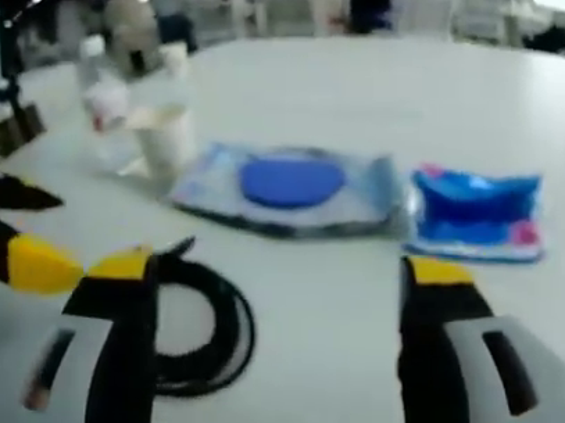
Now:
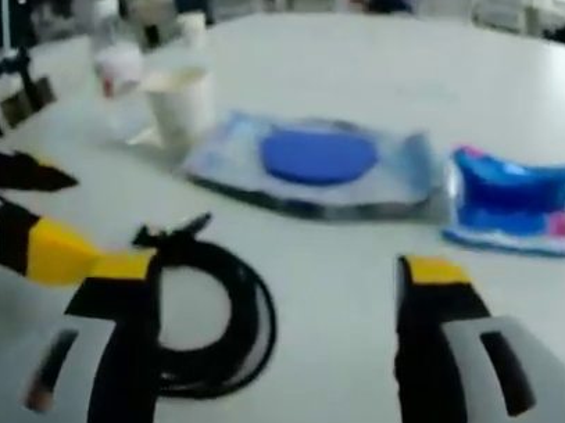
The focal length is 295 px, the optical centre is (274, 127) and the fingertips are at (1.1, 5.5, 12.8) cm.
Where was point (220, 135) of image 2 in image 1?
[202, 165]
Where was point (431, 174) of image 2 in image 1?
[392, 194]
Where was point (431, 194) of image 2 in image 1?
[391, 213]
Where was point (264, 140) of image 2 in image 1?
[243, 168]
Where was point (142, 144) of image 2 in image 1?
[131, 175]
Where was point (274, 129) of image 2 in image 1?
[251, 158]
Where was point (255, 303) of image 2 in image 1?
[236, 315]
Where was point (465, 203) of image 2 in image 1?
[426, 218]
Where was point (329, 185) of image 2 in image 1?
[300, 208]
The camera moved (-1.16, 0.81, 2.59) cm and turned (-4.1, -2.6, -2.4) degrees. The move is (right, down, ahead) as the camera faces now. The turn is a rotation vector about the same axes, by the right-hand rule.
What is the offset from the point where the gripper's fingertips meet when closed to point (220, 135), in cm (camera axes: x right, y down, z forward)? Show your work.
In image 1: (202, 165)
Lens distortion: small
With the camera's turn undone = (202, 165) rotated by (4.1, 2.6, 2.4) degrees = (215, 141)
Shift in y = 141 - 135 = 6 px, too small to triangulate
Depth ≈ 28.5 cm
Right of the camera ≈ -5.4 cm
Down from the camera ≈ 0.7 cm
From the fingertips = (right, down, depth) - fingertips = (-5.4, 0.7, 28.5) - (1.1, 5.5, 12.8) = (-6.5, -4.8, 15.7) cm
If I closed now, would that point be between the fingertips? no
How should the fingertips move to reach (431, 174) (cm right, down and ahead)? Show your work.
In image 1: (392, 194)
Lens distortion: too large to triangulate
Depth ≈ 19.8 cm
Right of the camera ≈ 11.7 cm
Down from the camera ≈ 3.5 cm
From the fingertips = (right, down, depth) - fingertips = (11.7, 3.5, 19.8) - (1.1, 5.5, 12.8) = (10.6, -2.0, 7.0) cm
If I closed now, would that point be between the fingertips? no
